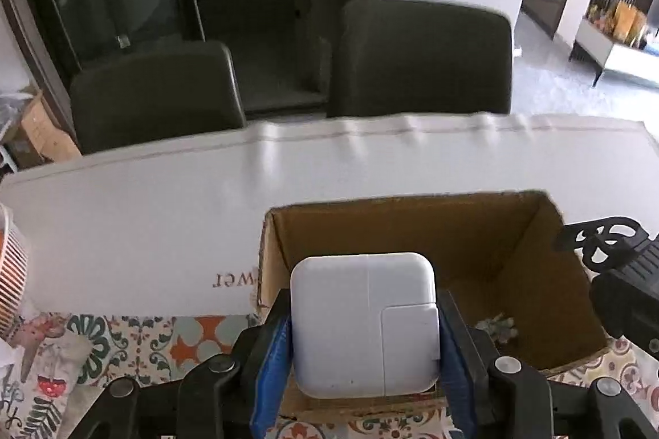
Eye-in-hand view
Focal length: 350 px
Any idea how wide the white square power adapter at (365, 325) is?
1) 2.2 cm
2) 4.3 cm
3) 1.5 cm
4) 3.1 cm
2
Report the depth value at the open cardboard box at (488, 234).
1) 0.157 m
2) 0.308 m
2
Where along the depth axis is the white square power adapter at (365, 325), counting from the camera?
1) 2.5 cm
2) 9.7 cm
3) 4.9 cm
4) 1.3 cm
2
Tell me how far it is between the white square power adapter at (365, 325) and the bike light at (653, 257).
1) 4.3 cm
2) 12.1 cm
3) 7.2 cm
2
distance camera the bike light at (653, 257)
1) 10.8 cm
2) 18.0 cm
1
